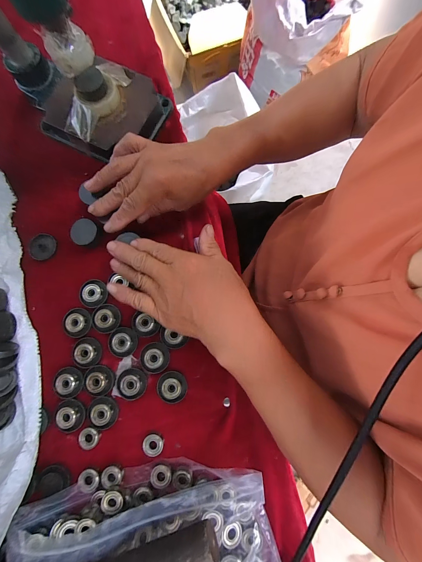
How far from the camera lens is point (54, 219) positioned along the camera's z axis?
28.7cm

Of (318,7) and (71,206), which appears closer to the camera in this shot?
(71,206)

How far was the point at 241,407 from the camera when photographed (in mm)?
252

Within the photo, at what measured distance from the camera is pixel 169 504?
210mm

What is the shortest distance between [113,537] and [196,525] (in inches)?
2.86

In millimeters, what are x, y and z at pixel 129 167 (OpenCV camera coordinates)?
(-89, -124, 249)

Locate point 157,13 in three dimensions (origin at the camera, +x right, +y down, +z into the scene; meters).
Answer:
(-0.235, -1.183, 1.010)

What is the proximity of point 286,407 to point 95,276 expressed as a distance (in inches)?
9.62

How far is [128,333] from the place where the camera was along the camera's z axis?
0.26 meters

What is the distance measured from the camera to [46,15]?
0.19 metres

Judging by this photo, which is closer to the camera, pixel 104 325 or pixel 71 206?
pixel 104 325

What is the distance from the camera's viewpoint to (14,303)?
270 mm

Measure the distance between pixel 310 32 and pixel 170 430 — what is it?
1006 millimetres

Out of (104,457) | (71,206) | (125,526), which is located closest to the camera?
(125,526)

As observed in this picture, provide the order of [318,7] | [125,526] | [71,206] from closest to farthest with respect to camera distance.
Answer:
[125,526], [71,206], [318,7]

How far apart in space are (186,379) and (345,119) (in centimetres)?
36.4

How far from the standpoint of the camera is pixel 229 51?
3.365 feet

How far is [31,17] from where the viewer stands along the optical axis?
0.627 ft

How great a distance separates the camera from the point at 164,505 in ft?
0.69

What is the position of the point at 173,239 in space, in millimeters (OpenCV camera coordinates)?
(-46, -52, 284)

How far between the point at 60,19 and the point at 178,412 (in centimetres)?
38.5

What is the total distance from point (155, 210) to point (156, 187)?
0.122ft

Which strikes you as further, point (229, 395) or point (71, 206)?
point (71, 206)
